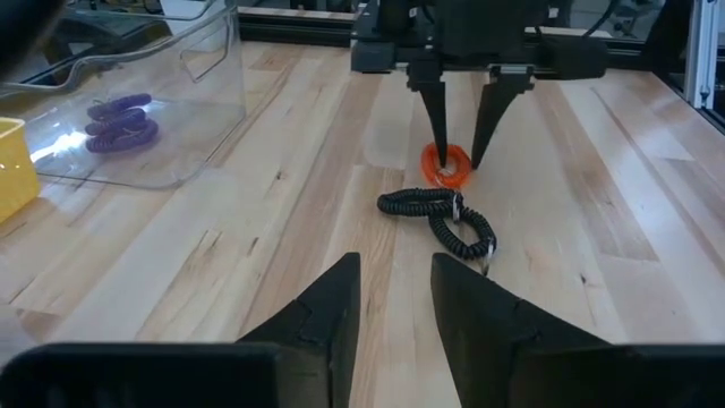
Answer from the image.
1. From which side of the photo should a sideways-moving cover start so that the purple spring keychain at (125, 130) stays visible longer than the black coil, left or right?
Right
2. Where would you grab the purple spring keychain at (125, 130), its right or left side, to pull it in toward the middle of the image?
Right
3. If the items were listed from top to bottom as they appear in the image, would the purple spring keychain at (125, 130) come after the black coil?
No
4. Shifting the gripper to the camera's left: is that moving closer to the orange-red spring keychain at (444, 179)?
No
